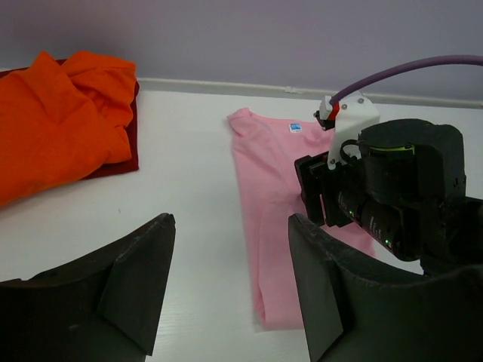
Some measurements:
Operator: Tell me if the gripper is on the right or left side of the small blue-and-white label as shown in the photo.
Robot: left
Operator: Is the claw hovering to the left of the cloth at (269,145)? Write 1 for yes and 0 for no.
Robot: 1
